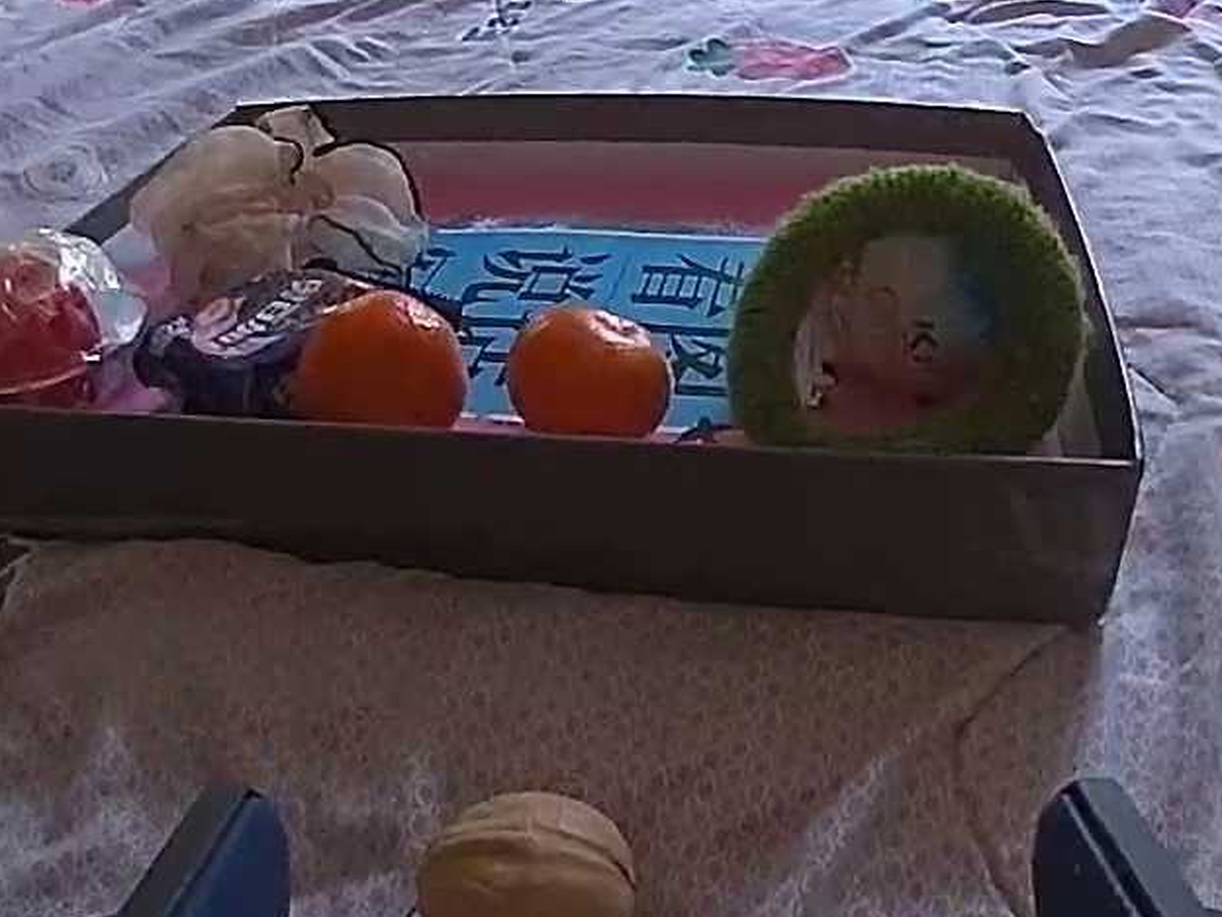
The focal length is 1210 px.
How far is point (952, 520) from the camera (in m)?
0.23
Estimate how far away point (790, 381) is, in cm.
25.1
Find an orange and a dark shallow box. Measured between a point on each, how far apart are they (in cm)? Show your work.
Orange: pixel (588, 369), depth ≈ 26.6 cm
Dark shallow box: pixel (958, 535), depth ≈ 22.9 cm
Difference across the image ≈ 8.2 cm
Depth difference = 26.6 − 22.9 = 3.7 cm
Straight-line distance = √(difference across the image² + depth difference²) = √(8.2² + 3.7²) = 9.0 cm
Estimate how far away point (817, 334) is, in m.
0.27
